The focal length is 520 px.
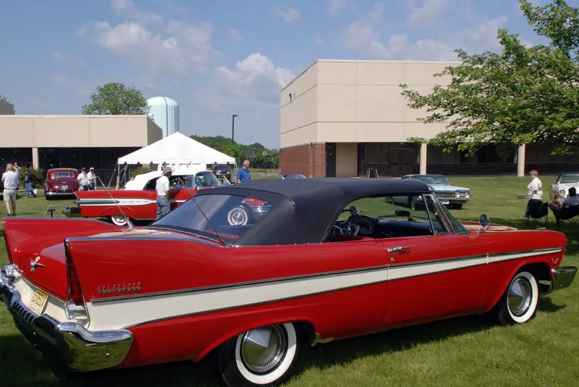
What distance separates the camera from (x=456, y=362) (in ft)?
14.5

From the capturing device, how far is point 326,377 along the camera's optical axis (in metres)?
4.04

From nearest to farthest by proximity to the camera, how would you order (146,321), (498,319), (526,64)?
(146,321) < (498,319) < (526,64)

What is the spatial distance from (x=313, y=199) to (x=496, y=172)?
44093 mm

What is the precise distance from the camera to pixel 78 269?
2.90 m

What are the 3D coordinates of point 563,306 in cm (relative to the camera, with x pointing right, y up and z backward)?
(329, -135, -627)

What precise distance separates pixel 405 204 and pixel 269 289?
1.96 m

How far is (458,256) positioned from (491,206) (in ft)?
56.1

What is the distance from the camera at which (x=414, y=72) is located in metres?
40.0

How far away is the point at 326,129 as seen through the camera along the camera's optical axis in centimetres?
4084

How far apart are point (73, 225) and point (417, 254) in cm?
304

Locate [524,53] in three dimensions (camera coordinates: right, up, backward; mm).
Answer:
(5148, 3064, -11517)

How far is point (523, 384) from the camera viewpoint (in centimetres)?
403

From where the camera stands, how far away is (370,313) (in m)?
4.09

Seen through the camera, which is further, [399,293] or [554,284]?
[554,284]

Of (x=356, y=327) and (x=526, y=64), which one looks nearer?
(x=356, y=327)

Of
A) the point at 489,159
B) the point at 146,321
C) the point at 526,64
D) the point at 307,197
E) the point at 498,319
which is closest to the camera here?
the point at 146,321

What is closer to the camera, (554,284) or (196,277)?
(196,277)

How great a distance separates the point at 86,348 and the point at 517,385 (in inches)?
124

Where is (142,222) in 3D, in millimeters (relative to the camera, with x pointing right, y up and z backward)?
(-4214, -845, -14732)

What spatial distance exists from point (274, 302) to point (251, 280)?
10.0 inches

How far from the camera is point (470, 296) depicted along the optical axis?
4777 mm

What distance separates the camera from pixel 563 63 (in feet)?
33.8
